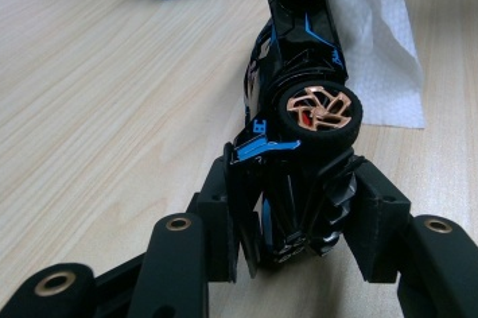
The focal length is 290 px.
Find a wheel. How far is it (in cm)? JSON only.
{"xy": [319, 109], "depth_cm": 7.8}
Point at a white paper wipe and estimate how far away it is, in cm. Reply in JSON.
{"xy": [356, 12], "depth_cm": 10.6}
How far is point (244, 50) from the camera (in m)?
0.211
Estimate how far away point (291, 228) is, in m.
0.075
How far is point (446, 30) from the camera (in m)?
0.202
